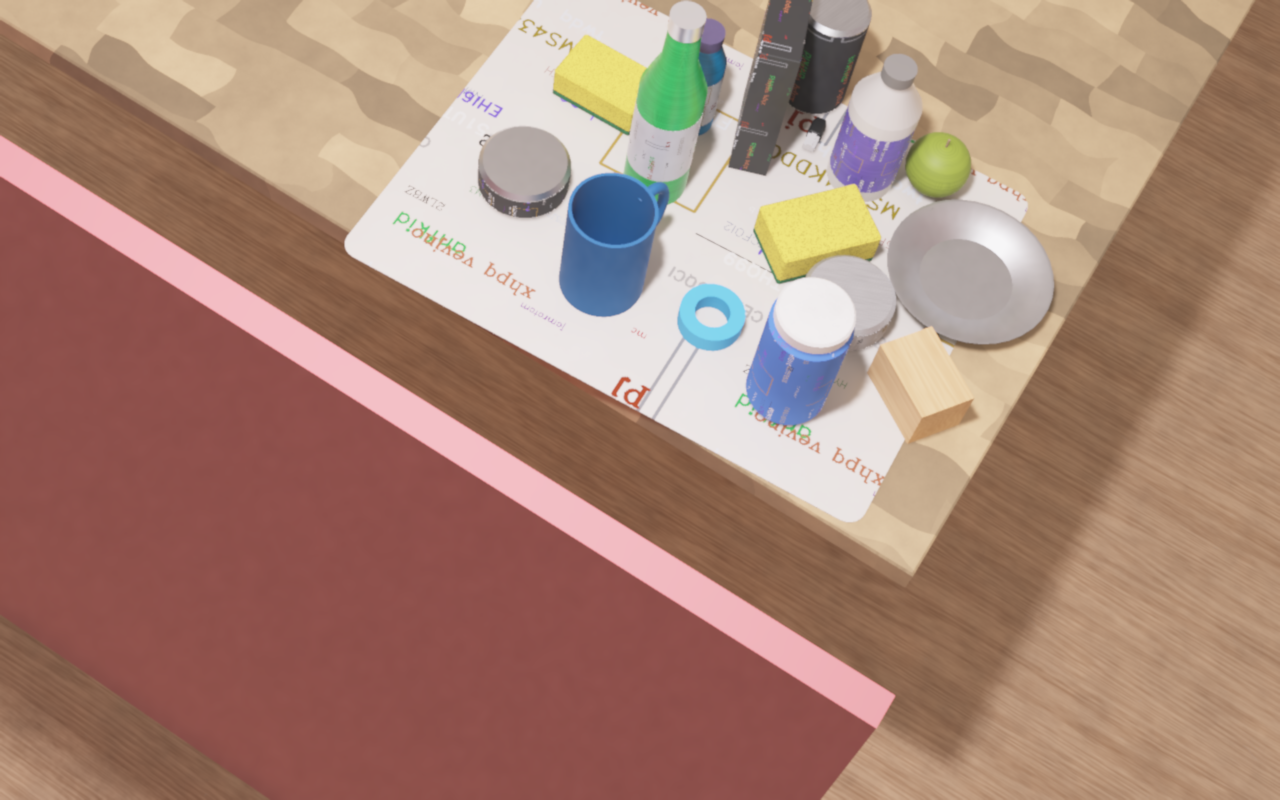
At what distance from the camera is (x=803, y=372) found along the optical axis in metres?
1.390

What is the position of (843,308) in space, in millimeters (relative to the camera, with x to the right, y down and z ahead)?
(166, -74, 1377)

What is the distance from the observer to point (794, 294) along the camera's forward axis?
1.378 meters

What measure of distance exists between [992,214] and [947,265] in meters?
0.069

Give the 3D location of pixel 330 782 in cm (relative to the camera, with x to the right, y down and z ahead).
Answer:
(-29.9, 37.0, 163.7)

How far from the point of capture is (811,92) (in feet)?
5.287

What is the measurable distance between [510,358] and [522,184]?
684 mm

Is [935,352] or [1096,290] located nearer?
[935,352]

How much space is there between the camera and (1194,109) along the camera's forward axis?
8.279ft

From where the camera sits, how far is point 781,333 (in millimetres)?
1370

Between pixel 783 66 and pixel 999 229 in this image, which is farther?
pixel 999 229

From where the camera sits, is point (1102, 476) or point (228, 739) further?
point (1102, 476)

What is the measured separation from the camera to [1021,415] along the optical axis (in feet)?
7.343

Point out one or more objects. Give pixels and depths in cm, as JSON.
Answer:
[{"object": "block", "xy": [920, 384], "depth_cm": 145.5}]

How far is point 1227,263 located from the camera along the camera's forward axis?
2395 mm

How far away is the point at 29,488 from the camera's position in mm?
1414

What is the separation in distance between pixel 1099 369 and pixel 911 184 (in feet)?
2.599

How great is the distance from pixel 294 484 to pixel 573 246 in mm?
473
